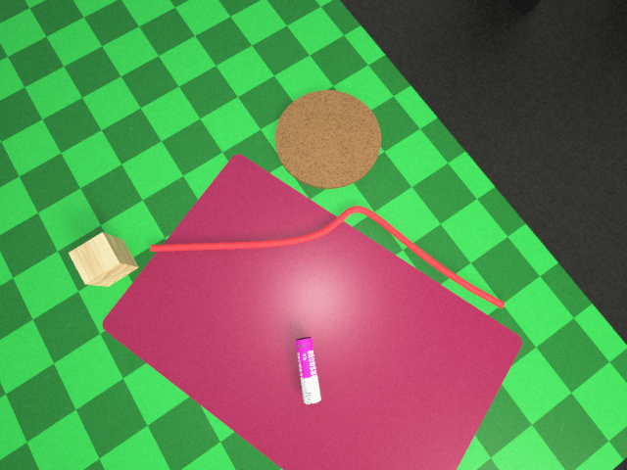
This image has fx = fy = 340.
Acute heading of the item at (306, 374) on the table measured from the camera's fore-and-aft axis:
8°
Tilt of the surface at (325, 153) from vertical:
90°
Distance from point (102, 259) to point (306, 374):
19 cm
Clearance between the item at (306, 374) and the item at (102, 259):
16 cm
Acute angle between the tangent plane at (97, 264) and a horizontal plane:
0°
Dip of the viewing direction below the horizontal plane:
78°
